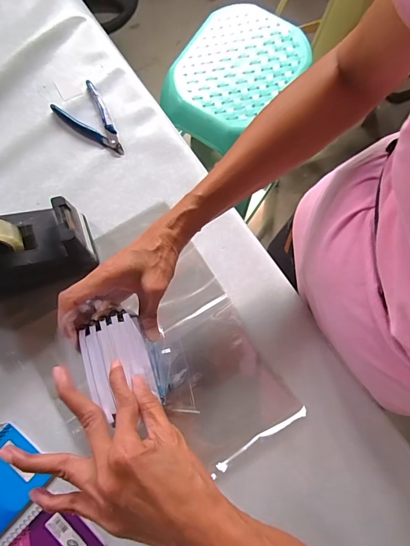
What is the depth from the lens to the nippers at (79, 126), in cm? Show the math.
Edges: (51, 104), (124, 153)
Real size across the view ≈ 12.5 cm
Apparent size = √((124 − 51)² + (153 − 104)²) = 88 px
Focal length ≈ 360 px
Depth = focal length × real size / apparent size = 360 × 12.5 / 88 = 51.1 cm
